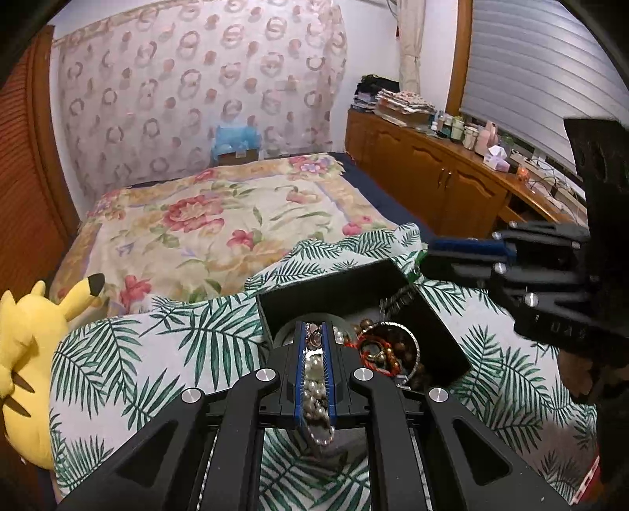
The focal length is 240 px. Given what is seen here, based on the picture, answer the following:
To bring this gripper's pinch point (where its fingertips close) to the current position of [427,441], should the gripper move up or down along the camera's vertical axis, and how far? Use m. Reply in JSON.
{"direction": "down", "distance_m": 0.019}

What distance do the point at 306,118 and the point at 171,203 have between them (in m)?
1.348

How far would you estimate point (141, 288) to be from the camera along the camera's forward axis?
21.62 inches

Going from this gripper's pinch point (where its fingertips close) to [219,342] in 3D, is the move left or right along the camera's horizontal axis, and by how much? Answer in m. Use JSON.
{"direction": "left", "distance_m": 0.088}

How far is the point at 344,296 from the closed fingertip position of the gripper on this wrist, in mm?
93

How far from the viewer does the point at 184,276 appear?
60.2cm

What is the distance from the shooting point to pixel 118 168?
4.271 ft

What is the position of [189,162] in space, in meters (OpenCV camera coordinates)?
(-0.981, -0.825, 1.594)

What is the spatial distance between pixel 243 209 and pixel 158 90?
1334 millimetres

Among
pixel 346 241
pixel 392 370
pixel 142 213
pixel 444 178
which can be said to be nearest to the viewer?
pixel 392 370

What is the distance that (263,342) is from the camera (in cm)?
21.1

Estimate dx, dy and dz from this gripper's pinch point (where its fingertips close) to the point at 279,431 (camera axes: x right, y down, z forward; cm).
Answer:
(-2.7, 9.3, 2.6)

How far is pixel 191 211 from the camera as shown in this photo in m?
0.872

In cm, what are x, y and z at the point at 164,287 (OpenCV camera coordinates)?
(-40.7, 5.4, 56.4)

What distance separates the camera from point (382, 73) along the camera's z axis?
1575 mm

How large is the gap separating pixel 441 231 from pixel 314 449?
1481mm

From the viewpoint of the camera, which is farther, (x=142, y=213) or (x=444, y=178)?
(x=444, y=178)

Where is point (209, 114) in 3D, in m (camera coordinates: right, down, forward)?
(-0.784, -1.144, 1.423)

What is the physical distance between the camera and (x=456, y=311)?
249 millimetres

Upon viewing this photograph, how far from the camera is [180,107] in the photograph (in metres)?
1.270

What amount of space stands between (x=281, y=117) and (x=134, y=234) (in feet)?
4.814

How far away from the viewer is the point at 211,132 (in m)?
1.522

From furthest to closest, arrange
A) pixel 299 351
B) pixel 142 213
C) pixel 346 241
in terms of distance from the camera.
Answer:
pixel 142 213 → pixel 346 241 → pixel 299 351

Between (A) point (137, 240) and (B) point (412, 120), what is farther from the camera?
(B) point (412, 120)

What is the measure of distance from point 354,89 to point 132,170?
6.476ft

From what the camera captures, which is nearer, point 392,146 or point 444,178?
point 444,178

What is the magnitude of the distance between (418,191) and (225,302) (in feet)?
4.979
